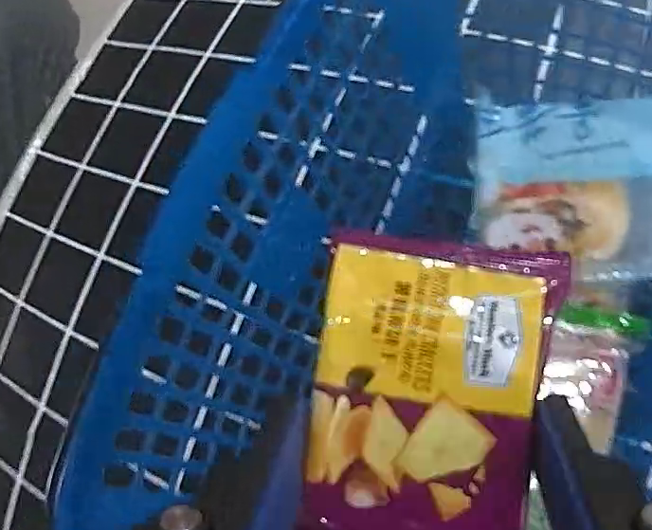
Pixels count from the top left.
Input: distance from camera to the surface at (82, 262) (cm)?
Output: 31.7
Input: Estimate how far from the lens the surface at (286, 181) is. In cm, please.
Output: 19.2
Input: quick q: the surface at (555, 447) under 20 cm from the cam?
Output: Yes.
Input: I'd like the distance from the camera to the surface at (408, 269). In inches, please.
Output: 4.7
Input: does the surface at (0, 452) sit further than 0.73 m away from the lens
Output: No.
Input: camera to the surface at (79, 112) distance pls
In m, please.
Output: 0.362
